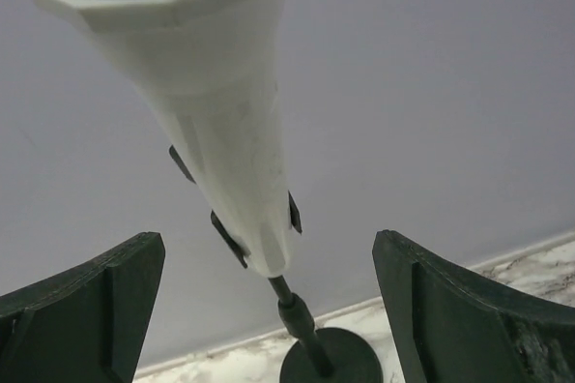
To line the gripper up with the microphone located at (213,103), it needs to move 0.009 m to the left.
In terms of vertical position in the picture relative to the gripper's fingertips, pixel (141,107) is further up.
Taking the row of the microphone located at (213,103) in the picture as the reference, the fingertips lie below it.
